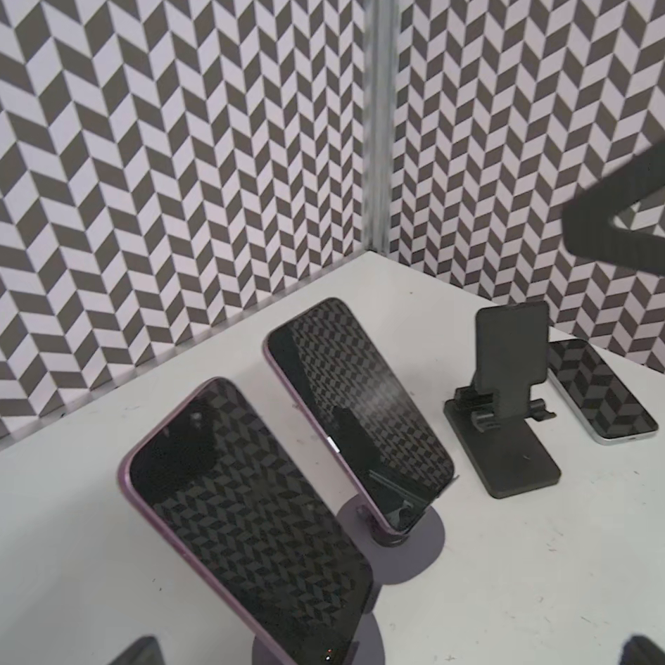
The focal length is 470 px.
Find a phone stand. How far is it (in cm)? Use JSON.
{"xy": [488, 411], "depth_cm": 41.7}
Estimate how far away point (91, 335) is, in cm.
47.6
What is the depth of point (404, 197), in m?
0.71
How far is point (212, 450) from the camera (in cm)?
21.7
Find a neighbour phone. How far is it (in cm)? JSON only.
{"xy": [596, 393], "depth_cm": 48.9}
